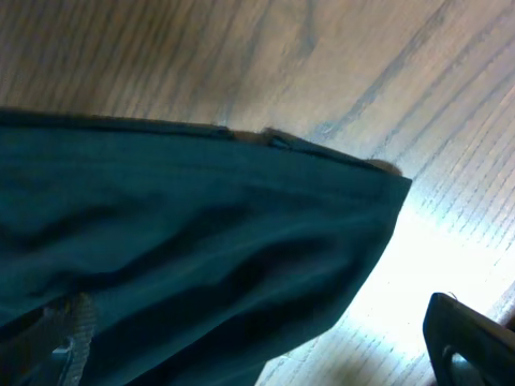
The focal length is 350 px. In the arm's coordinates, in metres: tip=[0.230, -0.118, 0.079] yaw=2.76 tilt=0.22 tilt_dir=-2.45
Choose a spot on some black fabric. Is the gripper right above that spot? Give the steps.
Black fabric: at (217, 235)
Where the gripper would land: (240, 217)
Error right in the picture ≈ -0.012 m
Error up in the picture ≈ -0.009 m
Picture right, in the arm's axes = (cos(yaw), sin(yaw)) = (cos(2.76), sin(2.76)) = (-0.928, 0.372)
Picture up, in the arm's axes = (-sin(yaw), cos(yaw)) = (-0.372, -0.928)
Move = error right × picture right + error up × picture up = -0.012 × (-0.928, 0.372) + (-0.009) × (-0.372, -0.928) = (0.014, 0.004) m
Target = tip + move = (0.230, -0.118) + (0.014, 0.004) = (0.244, -0.114) m
Length of the move = √(0.014² + 0.004²) = 0.015 m
Lined up (within 0.02 m)? 0.015 < 0.02, so yes
